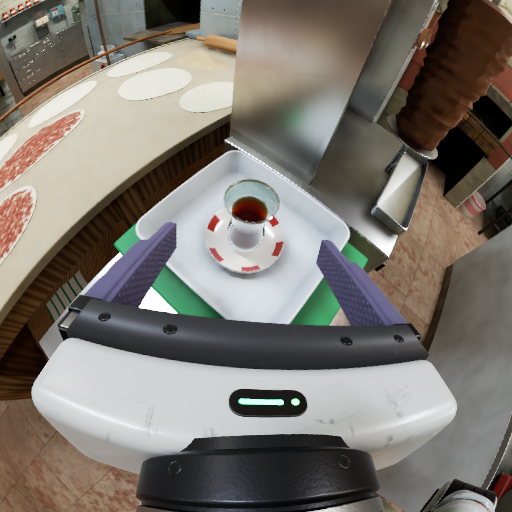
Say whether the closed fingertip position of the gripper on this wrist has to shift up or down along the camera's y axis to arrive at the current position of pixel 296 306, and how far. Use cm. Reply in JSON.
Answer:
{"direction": "down", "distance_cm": 6.8}

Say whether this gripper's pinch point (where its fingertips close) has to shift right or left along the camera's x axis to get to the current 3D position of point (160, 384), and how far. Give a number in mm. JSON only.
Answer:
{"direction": "left", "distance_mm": 17}

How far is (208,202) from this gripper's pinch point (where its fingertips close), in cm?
16.0

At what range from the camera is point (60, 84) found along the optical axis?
7.533 feet

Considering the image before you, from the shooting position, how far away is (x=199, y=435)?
0.040m

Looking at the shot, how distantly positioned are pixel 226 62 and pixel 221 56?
0.101 metres

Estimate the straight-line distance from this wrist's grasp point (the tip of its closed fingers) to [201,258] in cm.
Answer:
11.5

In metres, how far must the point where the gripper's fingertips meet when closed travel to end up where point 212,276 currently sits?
0.106

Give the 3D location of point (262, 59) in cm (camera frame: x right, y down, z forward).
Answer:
(1.0, -31.2, 28.8)

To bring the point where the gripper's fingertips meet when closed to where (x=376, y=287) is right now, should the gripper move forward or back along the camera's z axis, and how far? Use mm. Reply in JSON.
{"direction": "back", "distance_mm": 72}

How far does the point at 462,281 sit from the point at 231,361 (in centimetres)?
196.5

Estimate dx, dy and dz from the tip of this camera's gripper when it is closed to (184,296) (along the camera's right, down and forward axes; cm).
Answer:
(-8.2, 6.1, 7.5)

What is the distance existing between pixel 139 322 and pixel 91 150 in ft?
2.398

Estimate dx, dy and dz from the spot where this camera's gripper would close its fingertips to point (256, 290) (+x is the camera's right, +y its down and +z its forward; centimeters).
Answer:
(0.7, 5.4, 8.7)

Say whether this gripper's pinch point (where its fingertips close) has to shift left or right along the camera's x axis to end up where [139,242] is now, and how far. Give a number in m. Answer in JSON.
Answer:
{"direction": "left", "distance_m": 0.073}

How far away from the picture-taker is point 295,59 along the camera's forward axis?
10.22 inches

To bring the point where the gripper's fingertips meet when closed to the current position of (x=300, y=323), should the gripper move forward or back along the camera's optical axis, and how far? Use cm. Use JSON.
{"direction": "forward", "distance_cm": 8.0}

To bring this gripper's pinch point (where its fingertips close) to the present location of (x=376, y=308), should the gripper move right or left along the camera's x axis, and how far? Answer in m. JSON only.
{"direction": "right", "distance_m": 0.071}

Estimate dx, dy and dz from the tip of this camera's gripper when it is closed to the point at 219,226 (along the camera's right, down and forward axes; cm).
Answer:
(-4.3, -2.9, 10.9)

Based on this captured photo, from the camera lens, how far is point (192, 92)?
2.279 ft
